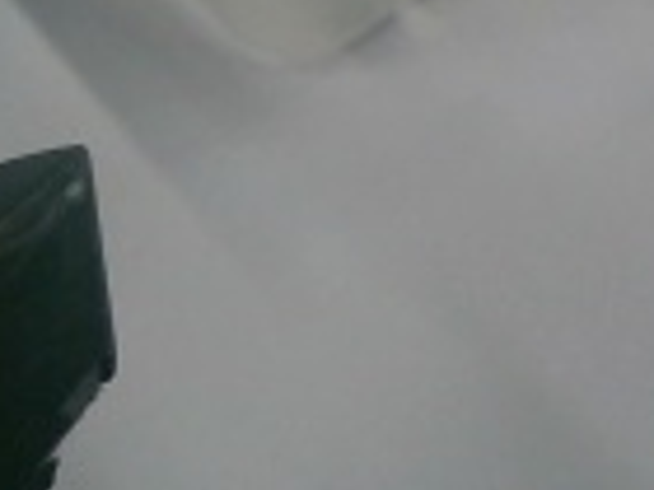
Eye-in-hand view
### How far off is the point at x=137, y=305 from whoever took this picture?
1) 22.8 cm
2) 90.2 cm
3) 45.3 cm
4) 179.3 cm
1

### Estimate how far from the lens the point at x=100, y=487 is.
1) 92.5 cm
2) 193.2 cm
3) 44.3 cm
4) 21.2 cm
4

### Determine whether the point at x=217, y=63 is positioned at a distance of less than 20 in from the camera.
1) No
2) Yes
2

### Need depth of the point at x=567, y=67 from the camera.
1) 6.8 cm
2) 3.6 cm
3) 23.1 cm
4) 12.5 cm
3

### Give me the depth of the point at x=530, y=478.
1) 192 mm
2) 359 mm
1

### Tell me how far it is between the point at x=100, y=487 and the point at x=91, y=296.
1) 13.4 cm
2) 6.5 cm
1

